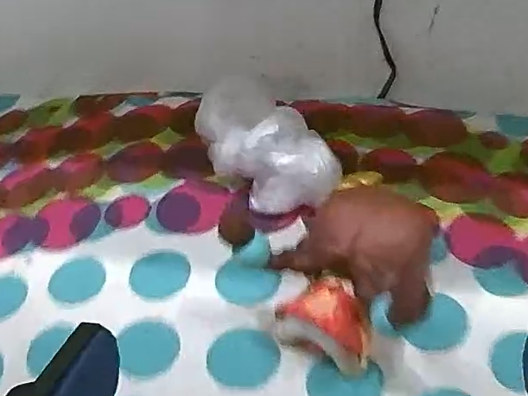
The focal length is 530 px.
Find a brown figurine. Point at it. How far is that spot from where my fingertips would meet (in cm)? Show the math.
Where the fingertips would meet: at (326, 327), depth ≈ 12.9 cm
Brown figurine: at (369, 234), depth ≈ 15.9 cm
Forward = object depth − fingertip depth = 15.9 − 12.9 = 3.0 cm
Right of the fingertips ≈ 1.3 cm
Down from the fingertips ≈ -2.0 cm
Distance = √(forward² + right² + down²) = √(3.0² + 1.3² + (-2.0)²) = 3.8 cm
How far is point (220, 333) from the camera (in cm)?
17.3
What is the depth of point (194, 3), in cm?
25.4
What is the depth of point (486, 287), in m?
0.185
